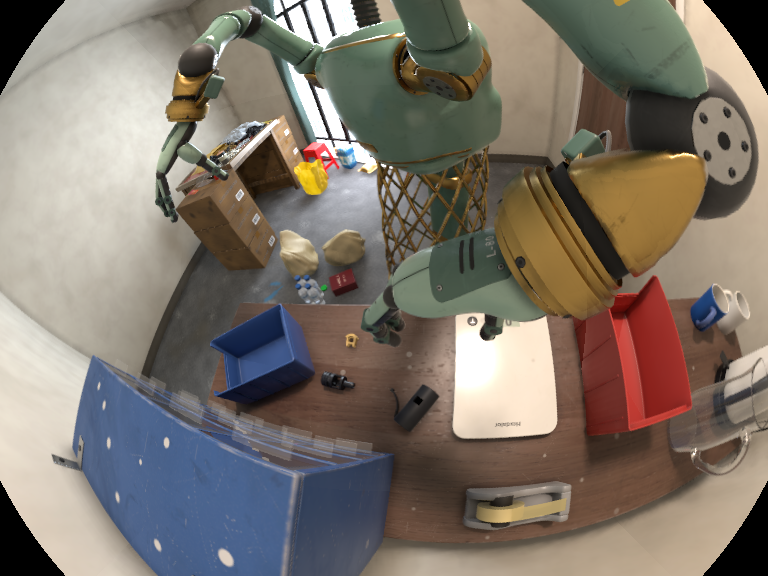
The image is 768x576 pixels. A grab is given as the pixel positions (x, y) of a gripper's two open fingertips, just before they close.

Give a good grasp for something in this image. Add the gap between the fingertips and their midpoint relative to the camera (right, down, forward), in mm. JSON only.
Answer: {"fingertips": [[337, 396], [343, 371]], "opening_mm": 46, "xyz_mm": [-76, 165, 423]}

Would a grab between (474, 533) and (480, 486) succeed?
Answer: No

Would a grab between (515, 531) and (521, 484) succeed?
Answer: Yes

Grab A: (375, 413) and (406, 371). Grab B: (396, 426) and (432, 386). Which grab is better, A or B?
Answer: B

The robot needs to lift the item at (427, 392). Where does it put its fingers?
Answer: [[391, 417], [443, 397]]

